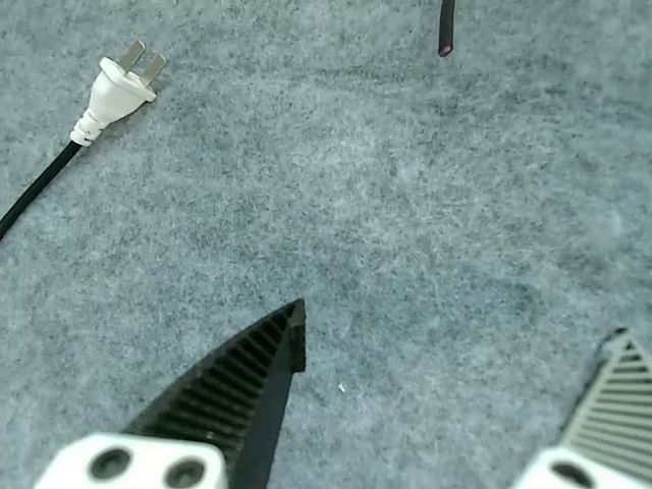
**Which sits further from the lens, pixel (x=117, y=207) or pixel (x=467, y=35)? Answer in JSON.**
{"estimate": "pixel (x=117, y=207)"}

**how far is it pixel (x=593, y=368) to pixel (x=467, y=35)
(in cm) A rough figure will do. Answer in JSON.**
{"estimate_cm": 12}

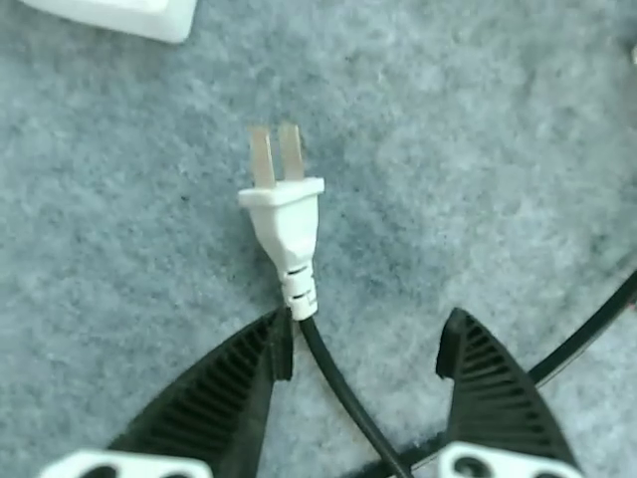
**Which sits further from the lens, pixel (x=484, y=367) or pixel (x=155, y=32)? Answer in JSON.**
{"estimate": "pixel (x=155, y=32)"}

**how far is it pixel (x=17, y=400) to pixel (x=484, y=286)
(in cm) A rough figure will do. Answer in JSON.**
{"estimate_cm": 14}

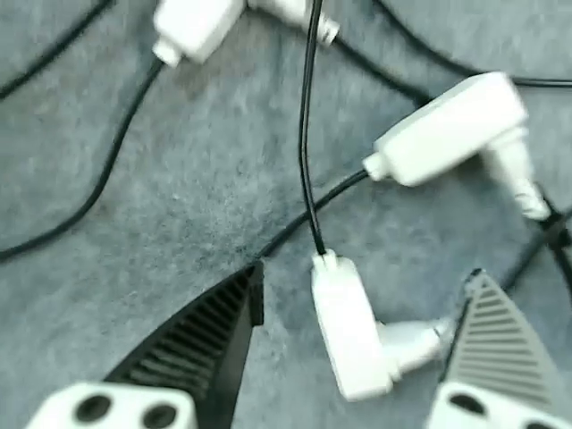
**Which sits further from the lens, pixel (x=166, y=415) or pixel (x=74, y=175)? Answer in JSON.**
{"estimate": "pixel (x=74, y=175)"}

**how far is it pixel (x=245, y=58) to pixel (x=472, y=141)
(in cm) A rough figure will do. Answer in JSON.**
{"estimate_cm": 10}

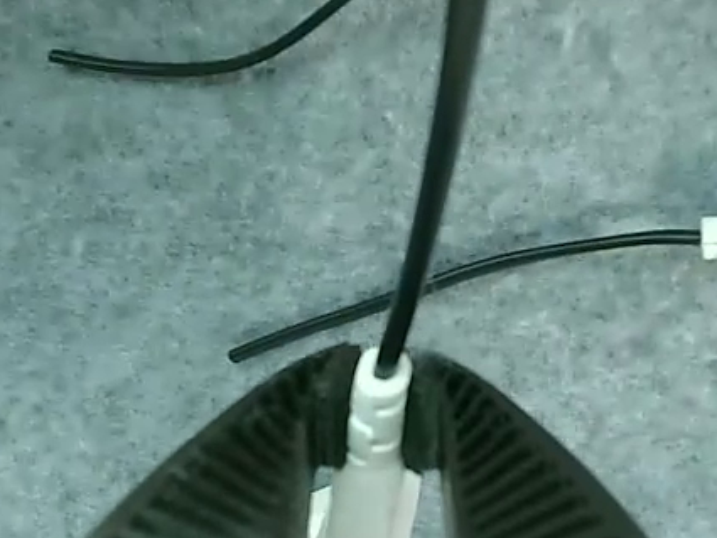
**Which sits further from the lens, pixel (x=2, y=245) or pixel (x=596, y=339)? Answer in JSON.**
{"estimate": "pixel (x=2, y=245)"}

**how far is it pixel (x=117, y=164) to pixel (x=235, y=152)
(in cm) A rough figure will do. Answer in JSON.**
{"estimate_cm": 3}

